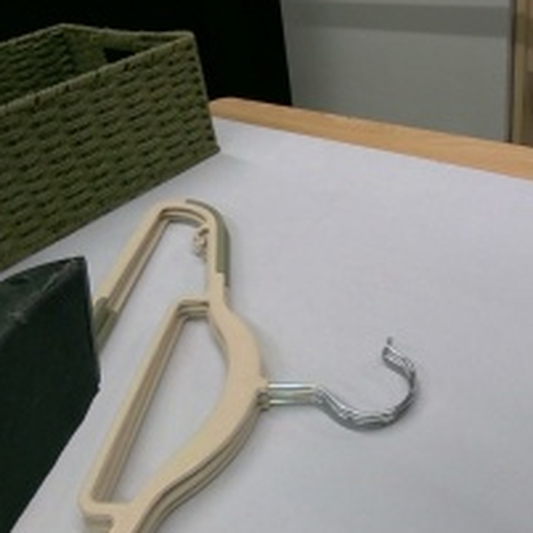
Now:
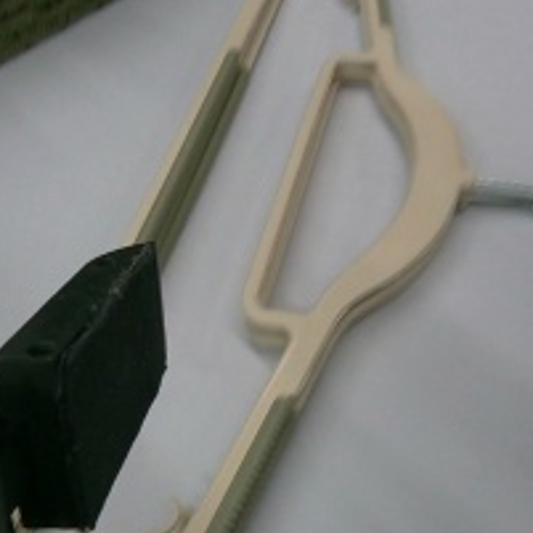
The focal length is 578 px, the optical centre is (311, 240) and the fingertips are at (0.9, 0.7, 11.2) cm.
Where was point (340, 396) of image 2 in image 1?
out of view
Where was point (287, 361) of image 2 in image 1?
out of view
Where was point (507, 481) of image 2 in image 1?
out of view
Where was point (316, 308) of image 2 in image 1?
[136, 497]
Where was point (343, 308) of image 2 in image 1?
[157, 494]
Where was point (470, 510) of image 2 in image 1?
out of view
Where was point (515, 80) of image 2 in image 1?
[313, 306]
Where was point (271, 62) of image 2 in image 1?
[136, 304]
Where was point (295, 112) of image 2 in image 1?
[148, 343]
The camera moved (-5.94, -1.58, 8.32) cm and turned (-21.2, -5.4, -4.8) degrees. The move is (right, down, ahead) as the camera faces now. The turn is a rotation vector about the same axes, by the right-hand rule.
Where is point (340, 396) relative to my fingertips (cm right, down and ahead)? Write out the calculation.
In image 1: out of view, so can't triangulate
Estimated depth ≈ 19.7 cm
Right of the camera = (x - centre x) × depth / focal length = (340 - 311) × 19.7 / 578 = 1.0 cm
Down from the camera = (y - centre y) × depth / focal length = (396 - 240) × 19.7 / 578 = 5.3 cm
Offset = (right, down, depth) - fingertips = (1.0, 5.3, 19.7) - (0.9, 0.7, 11.2) = (0.1, 4.6, 8.5) cm
Between the fingers? no
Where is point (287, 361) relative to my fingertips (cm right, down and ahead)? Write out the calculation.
In image 1: out of view, so can't triangulate
Estimated depth ≈ 20.3 cm
Right of the camera = (x - centre x) × depth / focal length = (287 - 311) × 20.3 / 578 = -0.8 cm
Down from the camera = (y - centre y) × depth / focal length = (361 - 240) × 20.3 / 578 = 4.2 cm
Offset = (right, down, depth) - fingertips = (-0.8, 4.2, 20.3) - (0.9, 0.7, 11.2) = (-1.7, 3.5, 9.1) cm
Between the fingers? no
